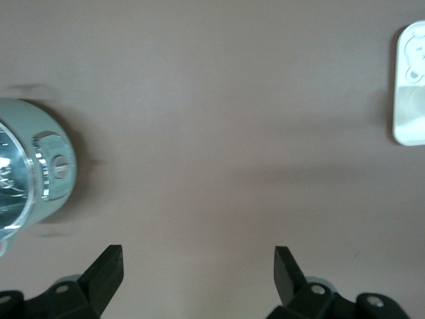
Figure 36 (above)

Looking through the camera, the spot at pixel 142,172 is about 53 cm away.
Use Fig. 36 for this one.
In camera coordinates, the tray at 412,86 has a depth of 48 cm.
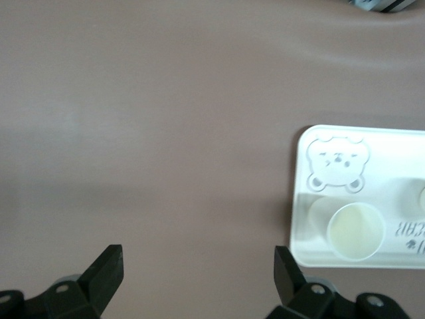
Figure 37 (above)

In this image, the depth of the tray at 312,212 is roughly 39 cm.
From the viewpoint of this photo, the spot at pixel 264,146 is 39 cm away.
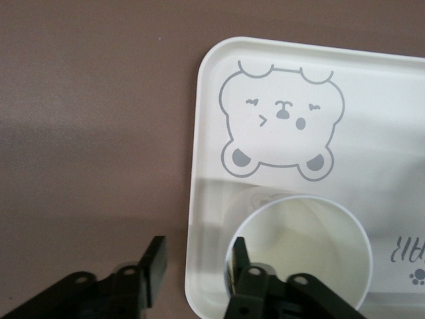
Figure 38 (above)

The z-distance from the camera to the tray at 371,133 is 21 cm.
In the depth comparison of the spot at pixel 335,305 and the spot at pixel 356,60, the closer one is the spot at pixel 335,305.
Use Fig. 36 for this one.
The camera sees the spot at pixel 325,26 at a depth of 47 cm.
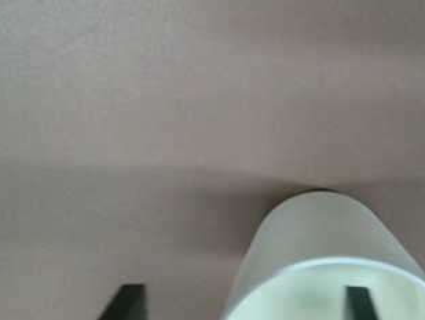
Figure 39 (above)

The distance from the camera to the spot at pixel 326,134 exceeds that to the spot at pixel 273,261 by 6 cm.
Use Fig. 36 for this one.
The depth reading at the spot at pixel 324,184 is 53 cm.
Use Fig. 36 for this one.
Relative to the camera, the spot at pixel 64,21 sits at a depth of 48 cm.
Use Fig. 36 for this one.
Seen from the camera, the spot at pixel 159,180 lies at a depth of 54 cm.
